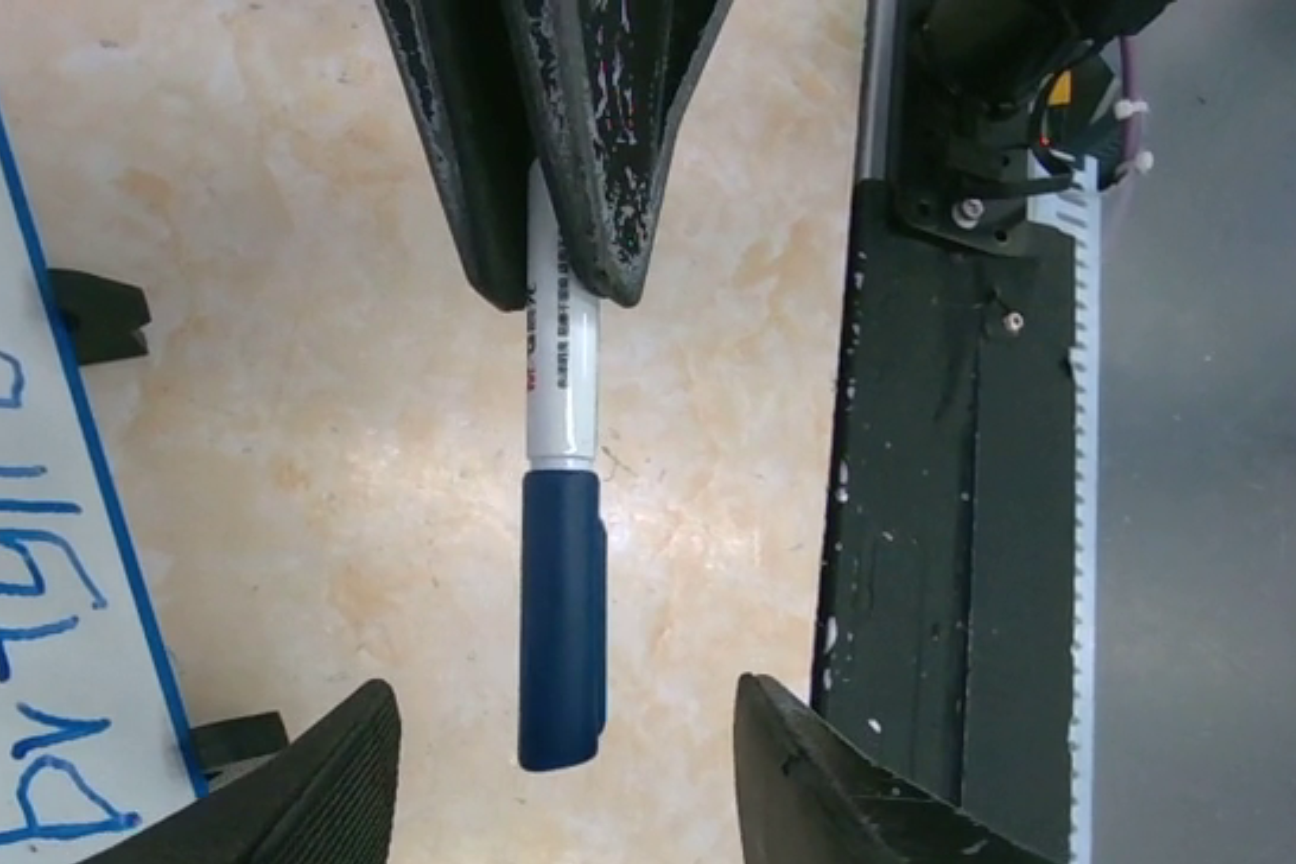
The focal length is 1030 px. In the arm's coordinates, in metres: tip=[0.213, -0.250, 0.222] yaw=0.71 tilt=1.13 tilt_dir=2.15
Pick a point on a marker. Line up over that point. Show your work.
Marker: at (561, 701)
Where the gripper would land: (568, 704)
Gap right in the image ≈ -0.002 m
Gap up in the image ≈ 0.001 m
Image right, in the arm's axes = (cos(yaw), sin(yaw)) = (cos(0.71), sin(0.71)) = (0.758, 0.652)
Image up, in the arm's axes = (-sin(yaw), cos(yaw)) = (-0.652, 0.758)
Move = gap right × image right + gap up × image up = -0.002 × (0.758, 0.652) + 0.001 × (-0.652, 0.758) = (-0.002, -0.001) m
Goal = tip + move = (0.213, -0.250) + (-0.002, -0.001) = (0.211, -0.251) m
Length of the move = √((-0.002)² + (-0.001)²) = 0.002 m
Lined up before moving (within 0.02 m)? 0.002 < 0.02, so yes
